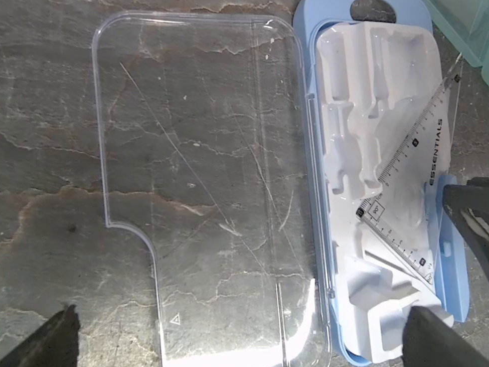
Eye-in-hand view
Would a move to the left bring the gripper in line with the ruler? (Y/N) N
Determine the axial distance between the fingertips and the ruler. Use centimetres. 8.9 cm
